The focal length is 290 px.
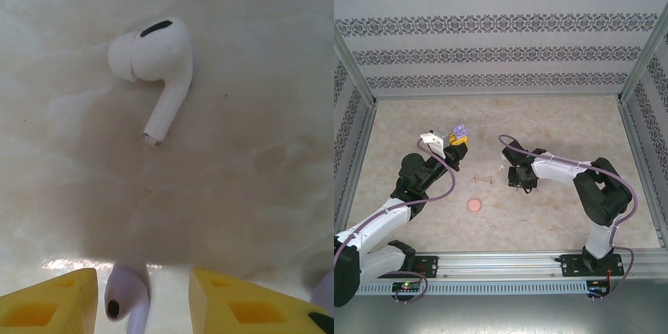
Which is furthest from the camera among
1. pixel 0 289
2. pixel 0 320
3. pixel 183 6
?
pixel 0 289

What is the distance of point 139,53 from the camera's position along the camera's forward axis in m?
0.075

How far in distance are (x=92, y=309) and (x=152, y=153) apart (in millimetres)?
50

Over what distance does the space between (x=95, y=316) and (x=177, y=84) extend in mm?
75

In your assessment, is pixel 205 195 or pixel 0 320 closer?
pixel 0 320

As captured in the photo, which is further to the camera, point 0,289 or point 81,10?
point 0,289

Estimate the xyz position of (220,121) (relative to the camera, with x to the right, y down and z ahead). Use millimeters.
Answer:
(16, -13, 89)

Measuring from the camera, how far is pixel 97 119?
0.091 m

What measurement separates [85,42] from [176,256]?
7.5cm

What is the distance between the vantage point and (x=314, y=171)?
92mm

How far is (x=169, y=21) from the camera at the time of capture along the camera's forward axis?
0.071m

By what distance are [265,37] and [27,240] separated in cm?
10.1

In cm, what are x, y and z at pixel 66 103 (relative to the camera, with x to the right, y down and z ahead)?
(-3.2, -2.0, 9.0)

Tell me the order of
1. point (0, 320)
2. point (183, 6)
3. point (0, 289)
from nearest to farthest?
1. point (0, 320)
2. point (183, 6)
3. point (0, 289)

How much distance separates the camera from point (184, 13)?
8.3 cm

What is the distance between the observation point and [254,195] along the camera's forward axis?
3.70 inches

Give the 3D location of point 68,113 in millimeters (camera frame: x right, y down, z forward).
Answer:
(-31, -17, 91)

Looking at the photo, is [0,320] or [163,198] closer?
[0,320]

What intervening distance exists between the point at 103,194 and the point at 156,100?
0.035 meters

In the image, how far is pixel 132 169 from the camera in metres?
0.094

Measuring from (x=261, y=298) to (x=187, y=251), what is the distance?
1.24 inches

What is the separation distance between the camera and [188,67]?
0.264 ft

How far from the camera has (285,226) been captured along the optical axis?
0.096 meters
